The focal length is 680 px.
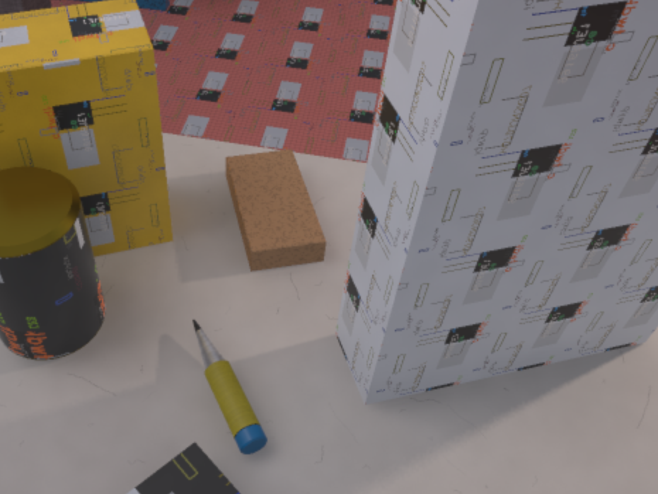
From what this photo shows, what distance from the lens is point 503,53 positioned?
0.260 meters

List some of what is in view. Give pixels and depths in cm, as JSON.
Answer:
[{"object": "box", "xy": [273, 210], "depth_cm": 51.5}, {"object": "can", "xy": [31, 261], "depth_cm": 36.0}, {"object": "marker", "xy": [231, 397], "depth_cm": 40.9}]

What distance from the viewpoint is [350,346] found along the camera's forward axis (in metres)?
0.443

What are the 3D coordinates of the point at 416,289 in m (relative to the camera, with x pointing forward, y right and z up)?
(0.357, 0.044, -0.022)

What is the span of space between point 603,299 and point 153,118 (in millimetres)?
294

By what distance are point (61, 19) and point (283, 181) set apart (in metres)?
0.204

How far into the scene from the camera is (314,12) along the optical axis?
2.371m

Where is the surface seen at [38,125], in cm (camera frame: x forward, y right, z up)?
(39.8, -17.6, 7.4)

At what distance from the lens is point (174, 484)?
364mm

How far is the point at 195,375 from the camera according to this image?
1.432 ft

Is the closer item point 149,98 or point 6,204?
point 6,204

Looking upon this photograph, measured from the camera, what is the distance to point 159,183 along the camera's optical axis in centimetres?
46.7

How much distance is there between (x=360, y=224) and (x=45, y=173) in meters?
0.189

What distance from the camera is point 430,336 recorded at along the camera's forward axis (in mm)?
397

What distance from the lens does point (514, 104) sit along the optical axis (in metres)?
0.282

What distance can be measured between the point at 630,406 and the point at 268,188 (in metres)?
0.286

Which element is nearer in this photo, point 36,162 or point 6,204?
point 6,204
